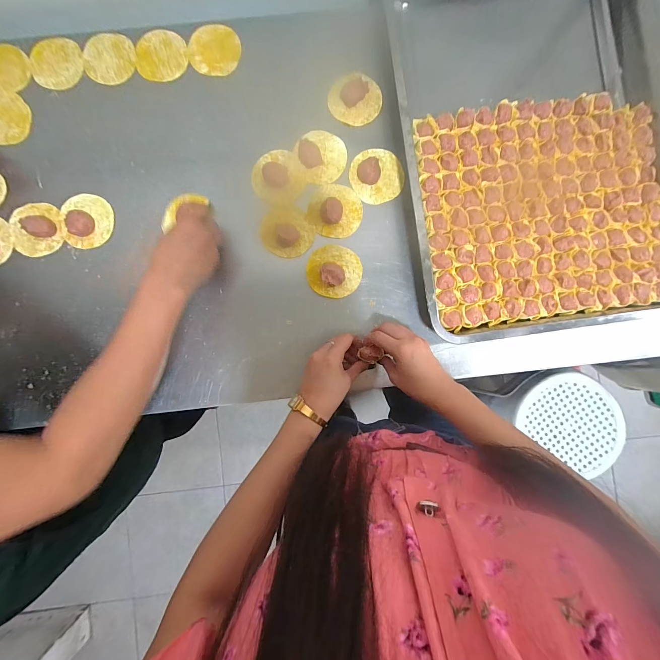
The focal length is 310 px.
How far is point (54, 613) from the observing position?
1.171 meters

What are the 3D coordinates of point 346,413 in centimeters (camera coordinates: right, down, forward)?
(6.8, 33.8, 123.1)

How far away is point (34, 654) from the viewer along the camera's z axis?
1.004m

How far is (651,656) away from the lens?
0.410 ft

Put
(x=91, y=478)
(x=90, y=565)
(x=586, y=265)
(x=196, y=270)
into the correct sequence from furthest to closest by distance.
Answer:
(x=90, y=565)
(x=586, y=265)
(x=196, y=270)
(x=91, y=478)

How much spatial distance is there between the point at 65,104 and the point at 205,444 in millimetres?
1086

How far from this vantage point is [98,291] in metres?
0.468

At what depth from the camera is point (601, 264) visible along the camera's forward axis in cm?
44.4

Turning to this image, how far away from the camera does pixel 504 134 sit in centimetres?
45.3

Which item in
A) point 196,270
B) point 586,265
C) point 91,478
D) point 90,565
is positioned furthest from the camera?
point 90,565

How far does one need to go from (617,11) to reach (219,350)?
80.3cm

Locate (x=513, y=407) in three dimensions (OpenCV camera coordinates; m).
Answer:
(0.468, 0.197, 0.779)

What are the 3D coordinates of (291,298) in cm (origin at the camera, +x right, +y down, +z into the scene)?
(-5.8, -4.9, 47.0)

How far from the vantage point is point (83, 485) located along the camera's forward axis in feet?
0.993

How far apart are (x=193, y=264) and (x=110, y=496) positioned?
0.437 metres

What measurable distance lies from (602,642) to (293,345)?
39.5 cm

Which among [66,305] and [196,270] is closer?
[196,270]

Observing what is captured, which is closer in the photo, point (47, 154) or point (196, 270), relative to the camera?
point (196, 270)

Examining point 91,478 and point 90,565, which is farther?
point 90,565

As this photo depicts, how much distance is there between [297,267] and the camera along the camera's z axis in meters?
0.470

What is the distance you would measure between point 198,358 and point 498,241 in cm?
47.8

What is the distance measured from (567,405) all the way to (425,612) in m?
0.837

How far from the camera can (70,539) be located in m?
0.454
